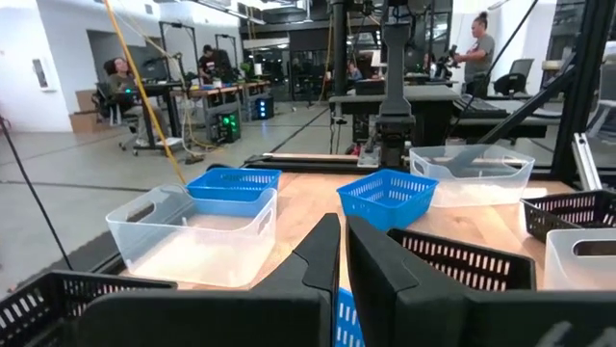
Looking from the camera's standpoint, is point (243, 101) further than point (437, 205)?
Yes

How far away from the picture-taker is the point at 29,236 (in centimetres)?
220.3

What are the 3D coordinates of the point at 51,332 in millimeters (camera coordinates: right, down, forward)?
(-261, 157, 311)

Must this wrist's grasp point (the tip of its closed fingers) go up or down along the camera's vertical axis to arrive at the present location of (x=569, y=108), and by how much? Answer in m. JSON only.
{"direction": "up", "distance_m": 0.156}

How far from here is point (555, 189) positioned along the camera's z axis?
24.45 inches

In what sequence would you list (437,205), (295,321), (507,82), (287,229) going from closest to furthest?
(295,321), (287,229), (437,205), (507,82)

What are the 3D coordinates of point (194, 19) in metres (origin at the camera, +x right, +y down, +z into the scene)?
(-1.803, -2.434, 4.833)

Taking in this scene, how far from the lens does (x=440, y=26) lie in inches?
146.42

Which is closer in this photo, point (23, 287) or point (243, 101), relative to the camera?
point (23, 287)

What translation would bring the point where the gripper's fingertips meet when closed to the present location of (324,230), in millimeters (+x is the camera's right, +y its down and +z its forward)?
(-6, -3, -19)

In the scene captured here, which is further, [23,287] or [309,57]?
[309,57]

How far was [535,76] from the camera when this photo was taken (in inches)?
166.68

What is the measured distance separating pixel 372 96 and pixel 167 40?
4.53 metres

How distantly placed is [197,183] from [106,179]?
3.35 meters

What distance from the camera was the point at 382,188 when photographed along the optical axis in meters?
0.60

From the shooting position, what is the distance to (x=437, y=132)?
104.6 cm

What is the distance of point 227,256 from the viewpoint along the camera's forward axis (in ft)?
1.18

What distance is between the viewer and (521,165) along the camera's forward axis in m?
0.60

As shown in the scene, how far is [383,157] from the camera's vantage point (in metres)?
0.74

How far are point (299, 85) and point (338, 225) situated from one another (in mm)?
5074

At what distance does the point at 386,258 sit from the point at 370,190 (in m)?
0.51

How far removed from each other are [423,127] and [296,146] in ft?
9.20

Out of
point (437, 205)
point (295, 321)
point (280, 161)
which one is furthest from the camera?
point (280, 161)

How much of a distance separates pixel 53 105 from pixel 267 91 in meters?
3.55

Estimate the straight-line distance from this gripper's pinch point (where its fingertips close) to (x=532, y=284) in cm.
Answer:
27.2

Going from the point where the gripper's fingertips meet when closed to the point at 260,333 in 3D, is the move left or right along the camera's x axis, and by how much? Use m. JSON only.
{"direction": "left", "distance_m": 0.016}

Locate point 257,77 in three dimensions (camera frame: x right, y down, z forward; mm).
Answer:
(-828, -1535, 4868)
